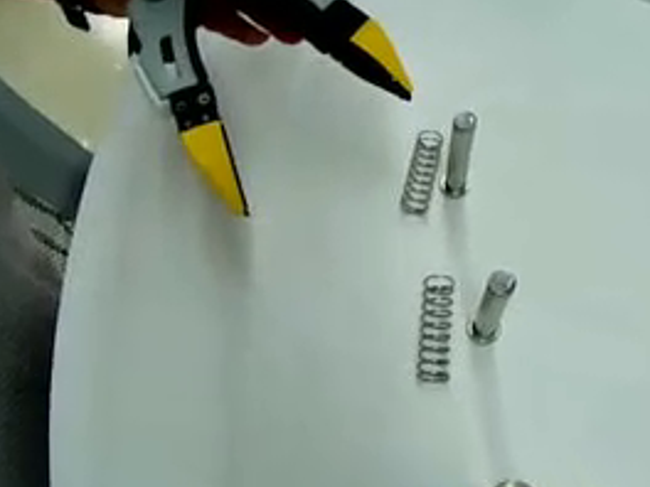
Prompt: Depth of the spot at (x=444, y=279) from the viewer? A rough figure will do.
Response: Somewhere near 26 centimetres.

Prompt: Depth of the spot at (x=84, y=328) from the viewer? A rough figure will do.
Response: Somewhere near 28 centimetres.

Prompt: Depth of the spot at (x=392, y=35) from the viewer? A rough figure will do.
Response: Somewhere near 36 centimetres.

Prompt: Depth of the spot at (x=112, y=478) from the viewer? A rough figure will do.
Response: Somewhere near 24 centimetres.

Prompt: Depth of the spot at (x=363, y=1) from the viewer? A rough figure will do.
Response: Somewhere near 39 centimetres.

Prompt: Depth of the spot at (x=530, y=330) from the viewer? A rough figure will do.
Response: Somewhere near 24 centimetres.

